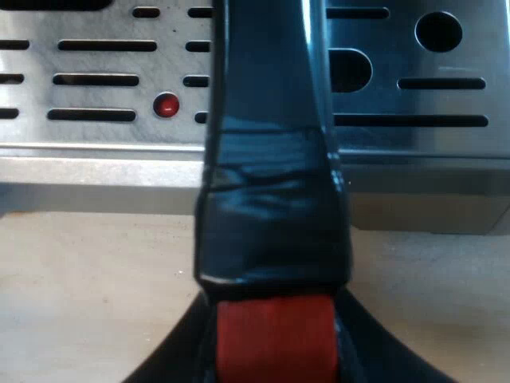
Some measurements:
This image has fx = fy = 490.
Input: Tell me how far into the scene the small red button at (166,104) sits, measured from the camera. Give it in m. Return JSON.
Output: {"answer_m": 0.205}
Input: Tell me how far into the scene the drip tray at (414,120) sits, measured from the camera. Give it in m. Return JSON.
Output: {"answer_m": 0.199}
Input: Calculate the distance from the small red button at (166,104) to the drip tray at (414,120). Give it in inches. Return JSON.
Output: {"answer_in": 4.0}
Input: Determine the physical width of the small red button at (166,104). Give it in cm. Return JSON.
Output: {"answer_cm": 1.0}
